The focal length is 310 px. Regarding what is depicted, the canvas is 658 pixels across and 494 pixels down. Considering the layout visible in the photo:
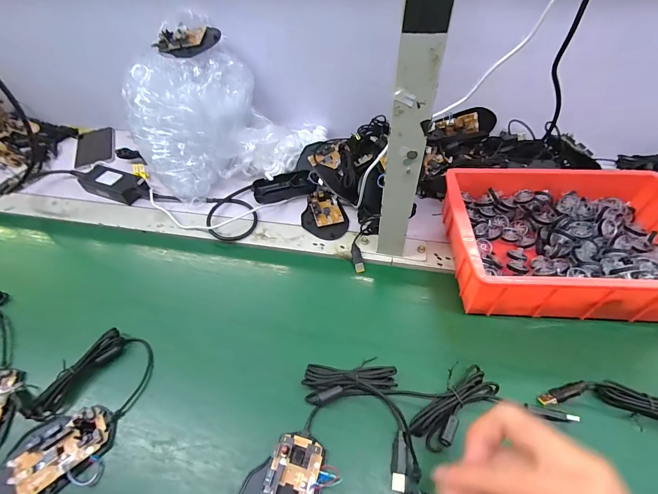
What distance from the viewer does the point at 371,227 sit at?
47.5 cm

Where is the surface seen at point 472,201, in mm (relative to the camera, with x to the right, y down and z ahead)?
(212, -67, 460)

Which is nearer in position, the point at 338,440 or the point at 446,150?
the point at 338,440

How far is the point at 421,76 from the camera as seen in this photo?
26.7cm

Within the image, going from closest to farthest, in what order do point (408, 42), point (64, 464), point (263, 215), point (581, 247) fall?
point (408, 42) → point (64, 464) → point (581, 247) → point (263, 215)

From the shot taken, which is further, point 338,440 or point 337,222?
point 337,222

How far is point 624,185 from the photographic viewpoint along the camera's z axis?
1.467ft

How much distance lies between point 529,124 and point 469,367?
0.433m

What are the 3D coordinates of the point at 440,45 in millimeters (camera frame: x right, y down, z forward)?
(89, -161, 248)

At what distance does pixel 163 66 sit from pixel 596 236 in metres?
0.670

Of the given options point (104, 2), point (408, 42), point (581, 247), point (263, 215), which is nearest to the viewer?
point (408, 42)

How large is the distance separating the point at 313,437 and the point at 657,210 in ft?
1.725

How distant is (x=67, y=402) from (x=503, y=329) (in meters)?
0.523

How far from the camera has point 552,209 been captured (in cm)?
44.8

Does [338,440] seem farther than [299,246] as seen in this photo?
No

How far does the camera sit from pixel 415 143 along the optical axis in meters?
0.313

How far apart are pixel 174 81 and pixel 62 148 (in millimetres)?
382

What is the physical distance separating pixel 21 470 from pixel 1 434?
5.8 centimetres

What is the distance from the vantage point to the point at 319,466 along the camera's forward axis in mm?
291

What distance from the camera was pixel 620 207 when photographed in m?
0.428

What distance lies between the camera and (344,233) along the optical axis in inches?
19.17

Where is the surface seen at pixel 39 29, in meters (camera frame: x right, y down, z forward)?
(-0.649, -0.488, 0.697)

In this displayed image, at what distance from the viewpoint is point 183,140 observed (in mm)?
503
